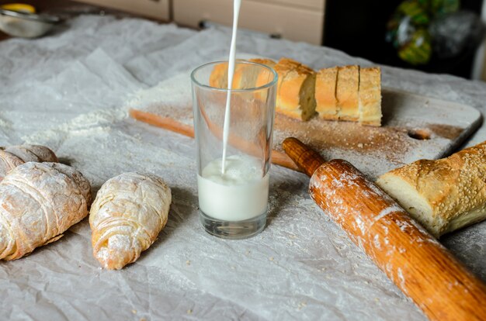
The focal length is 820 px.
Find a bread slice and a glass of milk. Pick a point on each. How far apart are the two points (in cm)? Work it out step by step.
Bread slice: at (295, 89), depth ≈ 77.9 cm
Glass of milk: at (233, 146), depth ≈ 63.2 cm
Offset in the image plane ≈ 8.0 cm
Depth offset = 77.9 - 63.2 = 14.7 cm
Total distance = sqrt(offset in the image plane^2 + depth offset^2) = sqrt(8.0^2 + 14.7^2) = 16.7 cm
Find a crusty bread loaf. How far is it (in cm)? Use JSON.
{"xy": [314, 90], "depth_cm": 80.3}
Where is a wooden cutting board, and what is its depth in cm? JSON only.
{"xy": [334, 139], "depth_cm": 76.6}
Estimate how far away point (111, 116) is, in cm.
82.6
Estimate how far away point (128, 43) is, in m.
1.010
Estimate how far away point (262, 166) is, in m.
0.635
